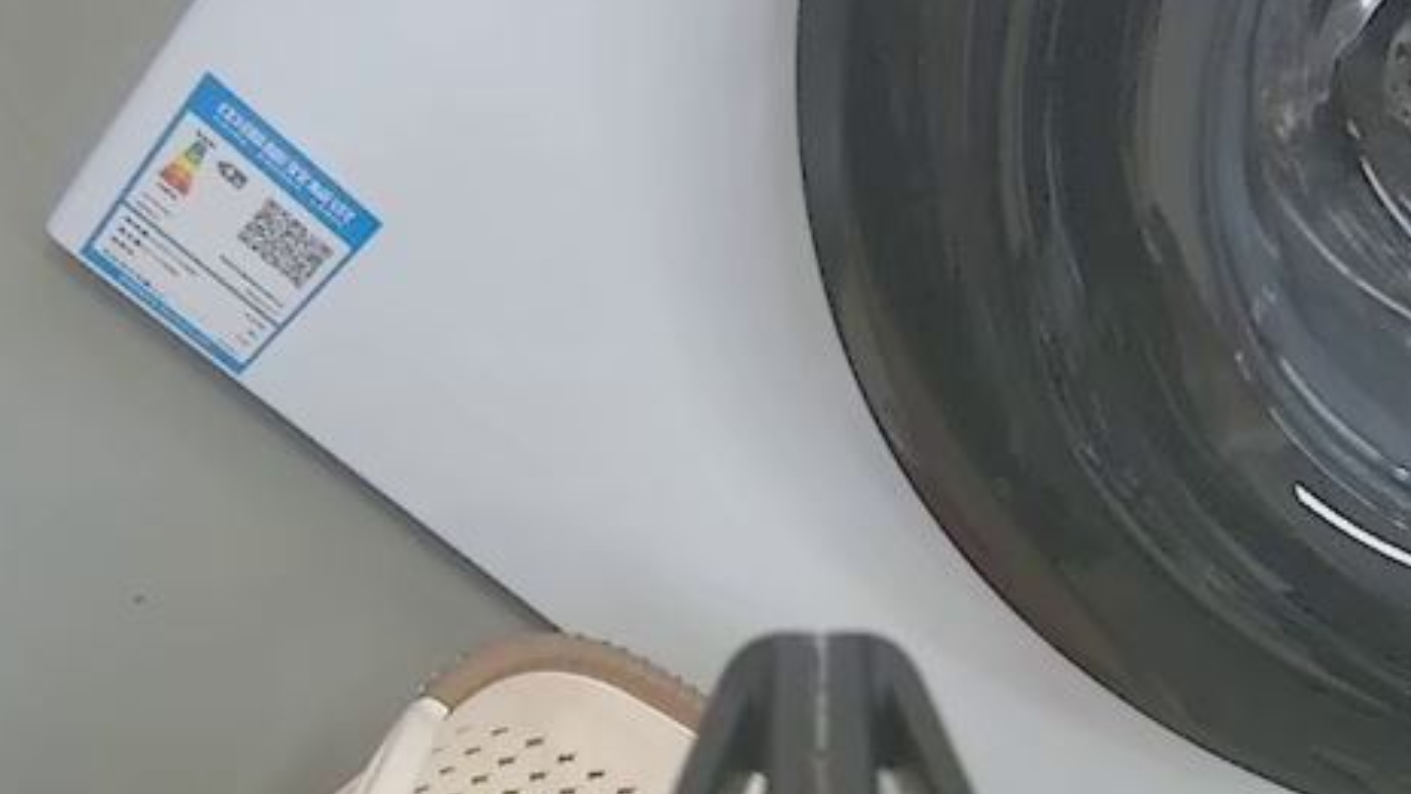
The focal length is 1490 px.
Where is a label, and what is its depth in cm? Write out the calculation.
Pixel: (229, 238)
Endpoints: (145, 162), (305, 302)
Span in pixels = √((305 − 145)² + (302 − 162)²) = 213 px
Real span ≈ 6.8 cm
Depth = focal length × real span ÷ span in pixels = 1490 × 6.8 ÷ 213 = 47.6 cm
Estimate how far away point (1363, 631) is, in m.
0.46
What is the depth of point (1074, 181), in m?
0.39
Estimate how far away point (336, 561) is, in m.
0.57
